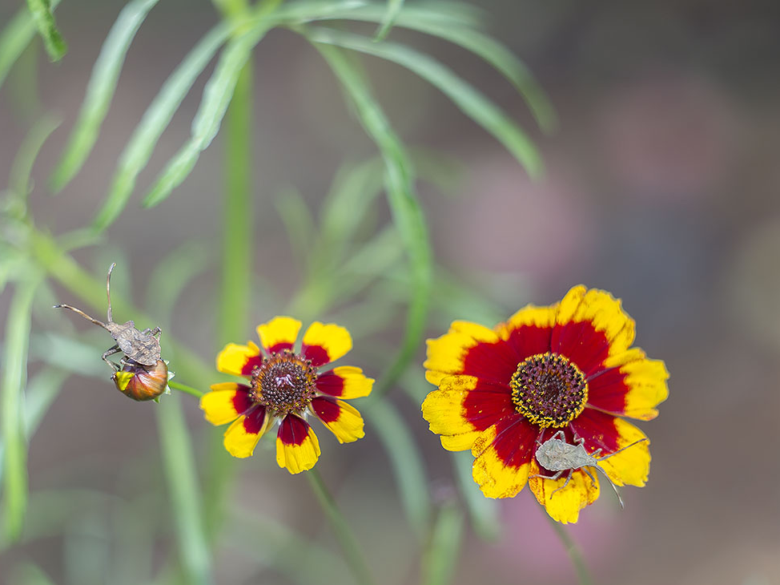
Along the camera's viewing axis, the thin green leaf at (x=399, y=205) is 15 centimetres out.
The point at (x=617, y=333) is at a depth of 13 centimetres.
The estimated depth of the point at (x=562, y=487) from the camera is 13 centimetres.
